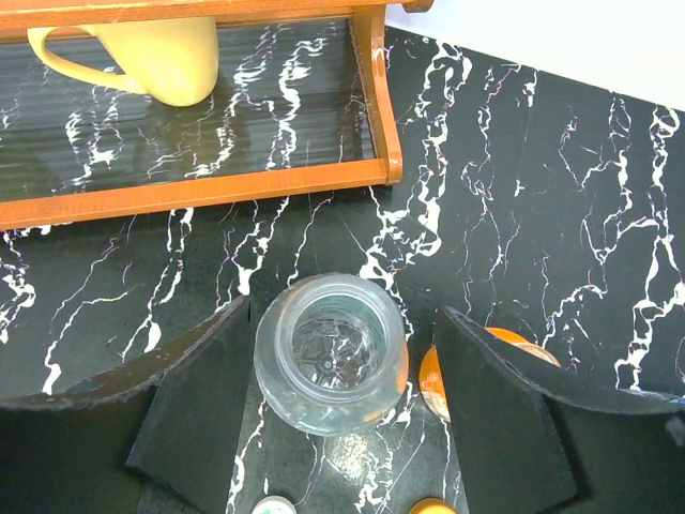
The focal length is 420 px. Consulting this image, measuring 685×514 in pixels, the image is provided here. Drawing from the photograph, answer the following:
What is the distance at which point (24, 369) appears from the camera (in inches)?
11.71

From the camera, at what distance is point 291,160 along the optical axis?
35.5cm

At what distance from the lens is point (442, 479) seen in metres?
0.299

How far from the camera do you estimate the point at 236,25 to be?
1.260 ft

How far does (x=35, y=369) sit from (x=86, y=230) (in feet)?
0.354

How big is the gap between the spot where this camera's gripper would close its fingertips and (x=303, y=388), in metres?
0.035

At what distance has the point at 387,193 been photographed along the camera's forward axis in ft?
1.165

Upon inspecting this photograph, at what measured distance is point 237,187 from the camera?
12.68 inches

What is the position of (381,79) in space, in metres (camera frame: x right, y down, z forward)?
(0.028, -0.145, 0.333)

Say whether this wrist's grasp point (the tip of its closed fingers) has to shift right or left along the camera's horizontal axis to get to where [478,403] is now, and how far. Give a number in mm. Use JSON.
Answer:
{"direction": "right", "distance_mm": 33}

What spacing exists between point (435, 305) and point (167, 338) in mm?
206

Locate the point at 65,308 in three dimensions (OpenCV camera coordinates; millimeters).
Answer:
(-210, 35, 311)

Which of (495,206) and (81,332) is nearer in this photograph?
(81,332)

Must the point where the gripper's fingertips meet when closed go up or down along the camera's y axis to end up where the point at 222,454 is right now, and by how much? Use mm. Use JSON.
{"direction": "down", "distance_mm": 32}

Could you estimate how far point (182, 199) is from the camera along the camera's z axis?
316 millimetres

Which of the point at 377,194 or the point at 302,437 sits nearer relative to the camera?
the point at 302,437

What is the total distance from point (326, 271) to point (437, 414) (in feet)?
0.442

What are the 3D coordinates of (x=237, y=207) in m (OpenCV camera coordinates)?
(-0.089, -0.044, 0.342)

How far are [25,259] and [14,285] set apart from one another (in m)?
0.021

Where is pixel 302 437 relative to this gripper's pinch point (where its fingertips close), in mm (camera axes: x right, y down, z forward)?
(-30, 107, 150)

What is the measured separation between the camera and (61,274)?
317mm

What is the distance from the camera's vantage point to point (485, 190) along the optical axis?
36.3 cm

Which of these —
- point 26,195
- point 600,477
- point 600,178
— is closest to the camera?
point 600,477

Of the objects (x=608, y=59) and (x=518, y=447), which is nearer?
(x=518, y=447)

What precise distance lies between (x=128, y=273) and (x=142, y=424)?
28.4cm

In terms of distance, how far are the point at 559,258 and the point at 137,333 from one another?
341 mm

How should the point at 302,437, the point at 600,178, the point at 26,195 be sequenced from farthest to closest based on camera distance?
the point at 600,178 → the point at 26,195 → the point at 302,437
